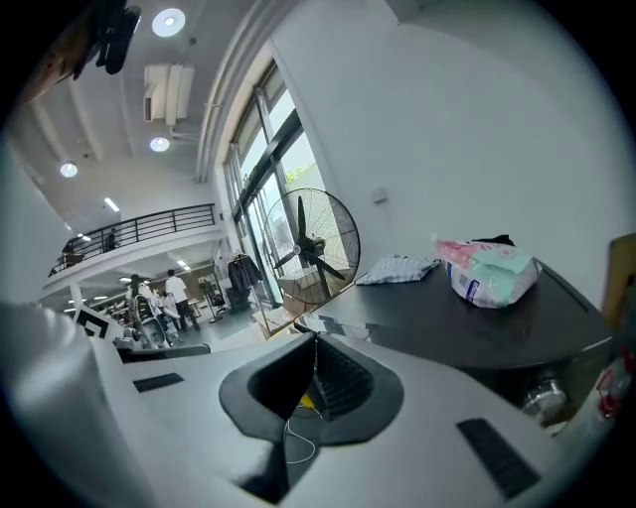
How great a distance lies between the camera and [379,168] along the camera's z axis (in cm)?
80.2

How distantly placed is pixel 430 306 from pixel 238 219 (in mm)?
4494

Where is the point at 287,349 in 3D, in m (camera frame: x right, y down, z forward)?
(-0.017, 0.053, 0.078)

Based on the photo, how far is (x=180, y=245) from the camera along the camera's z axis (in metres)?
3.61

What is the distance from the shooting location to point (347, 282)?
86.1 cm

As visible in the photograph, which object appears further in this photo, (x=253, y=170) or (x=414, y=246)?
(x=253, y=170)

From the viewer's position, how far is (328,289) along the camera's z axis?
1.06 metres

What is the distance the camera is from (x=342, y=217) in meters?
0.84

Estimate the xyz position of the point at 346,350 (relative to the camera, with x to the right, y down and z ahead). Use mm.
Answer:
(17, 53, 79)

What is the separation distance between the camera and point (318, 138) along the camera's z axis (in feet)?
3.42

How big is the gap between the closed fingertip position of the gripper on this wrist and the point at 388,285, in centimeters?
39.4

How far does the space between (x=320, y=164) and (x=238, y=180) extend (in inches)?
126.97

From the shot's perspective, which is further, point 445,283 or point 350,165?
point 350,165

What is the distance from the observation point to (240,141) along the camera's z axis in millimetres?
2962

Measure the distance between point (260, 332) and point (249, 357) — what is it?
2502 mm

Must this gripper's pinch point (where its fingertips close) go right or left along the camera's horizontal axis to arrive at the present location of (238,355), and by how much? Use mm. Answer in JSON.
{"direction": "left", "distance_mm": 36}

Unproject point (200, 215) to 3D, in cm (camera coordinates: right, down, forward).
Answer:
(-398.0, -150.1, 422.7)

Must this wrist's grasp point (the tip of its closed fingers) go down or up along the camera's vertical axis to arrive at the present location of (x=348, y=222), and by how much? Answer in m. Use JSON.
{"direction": "up", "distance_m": 0.260}

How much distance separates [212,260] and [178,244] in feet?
3.89

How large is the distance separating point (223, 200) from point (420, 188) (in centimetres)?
480.4

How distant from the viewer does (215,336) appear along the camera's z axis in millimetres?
2380

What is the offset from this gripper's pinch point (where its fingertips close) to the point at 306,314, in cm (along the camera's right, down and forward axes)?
(-2.4, 10.6, 31.5)

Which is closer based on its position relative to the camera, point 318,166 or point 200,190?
point 318,166

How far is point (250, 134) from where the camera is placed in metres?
2.51

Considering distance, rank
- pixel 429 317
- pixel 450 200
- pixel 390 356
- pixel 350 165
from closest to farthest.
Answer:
pixel 390 356 → pixel 429 317 → pixel 450 200 → pixel 350 165

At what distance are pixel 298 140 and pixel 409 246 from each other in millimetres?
1886

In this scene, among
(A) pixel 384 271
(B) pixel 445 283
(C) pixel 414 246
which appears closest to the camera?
(B) pixel 445 283
